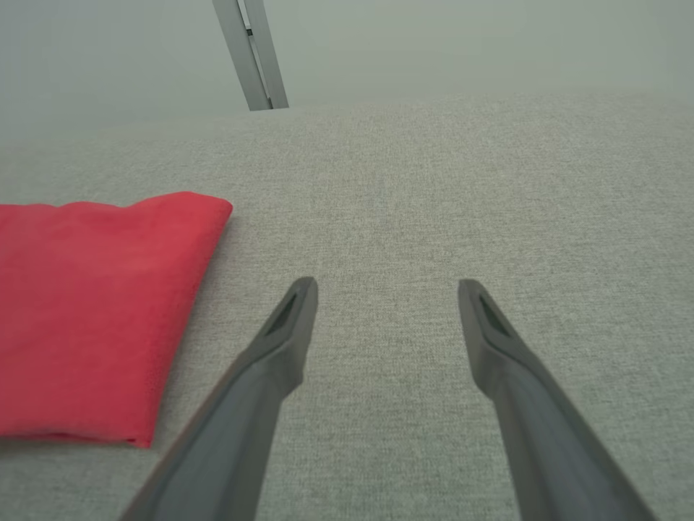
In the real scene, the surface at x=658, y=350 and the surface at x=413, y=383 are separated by four inches, point to point.
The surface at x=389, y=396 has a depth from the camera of six inches.
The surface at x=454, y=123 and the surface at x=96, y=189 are twelve inches apart.
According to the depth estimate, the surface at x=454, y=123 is twelve inches from the camera.
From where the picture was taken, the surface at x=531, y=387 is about three inches away.
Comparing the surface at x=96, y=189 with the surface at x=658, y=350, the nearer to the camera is the surface at x=658, y=350.
